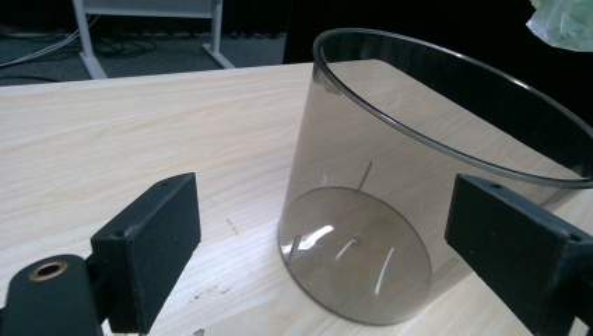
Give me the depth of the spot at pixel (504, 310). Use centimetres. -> 25.8 cm
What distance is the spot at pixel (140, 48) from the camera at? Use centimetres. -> 196.0 cm
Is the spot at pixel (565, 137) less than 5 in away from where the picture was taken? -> no
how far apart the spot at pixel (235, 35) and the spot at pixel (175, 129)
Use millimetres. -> 2448 mm
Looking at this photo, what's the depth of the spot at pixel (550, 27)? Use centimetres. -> 18.2 cm
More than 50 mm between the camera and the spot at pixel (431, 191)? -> yes
